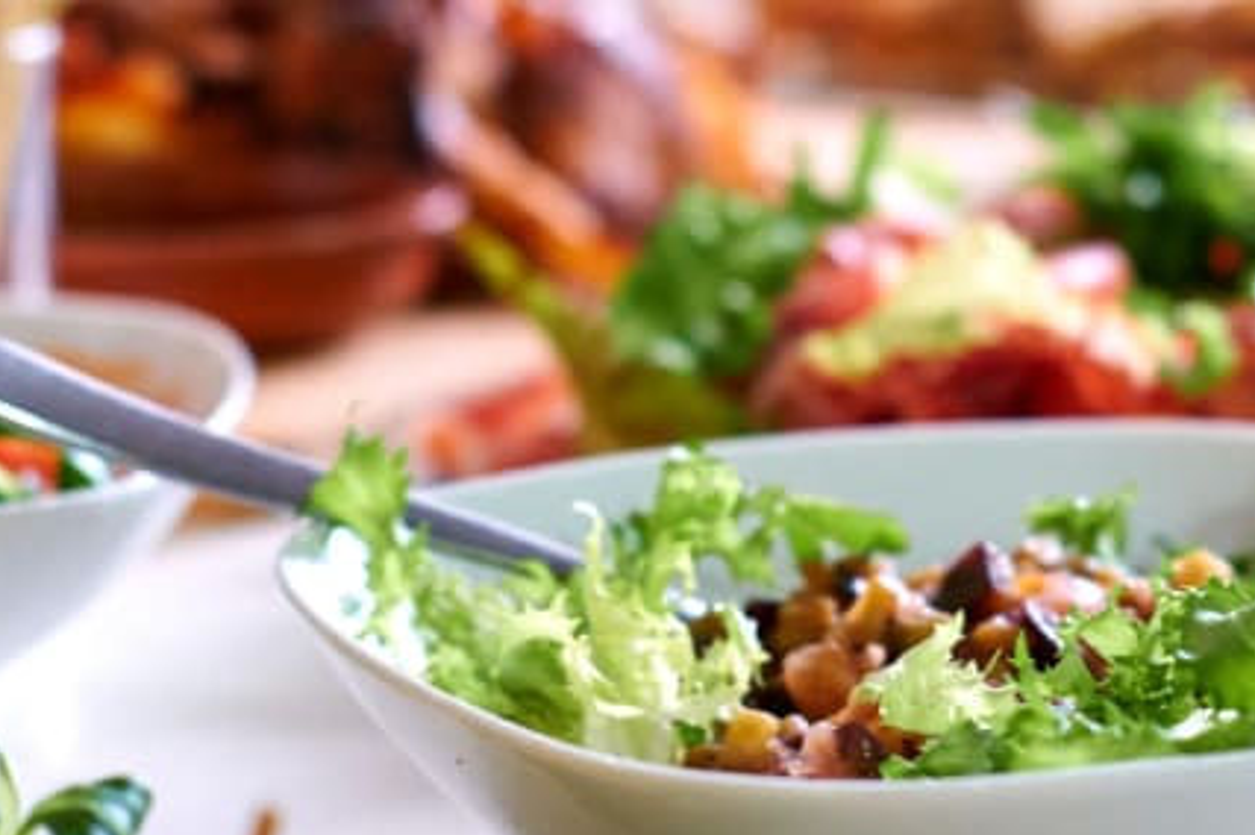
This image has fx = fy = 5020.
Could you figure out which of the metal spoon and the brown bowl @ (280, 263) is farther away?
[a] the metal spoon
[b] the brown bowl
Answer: b
